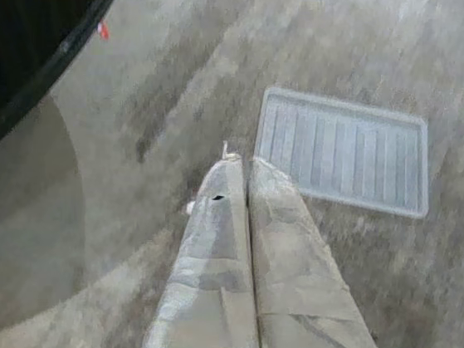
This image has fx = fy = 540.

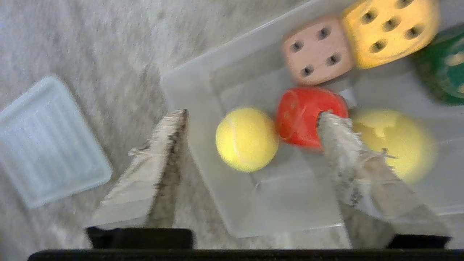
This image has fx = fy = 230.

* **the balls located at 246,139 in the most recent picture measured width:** 65 millimetres
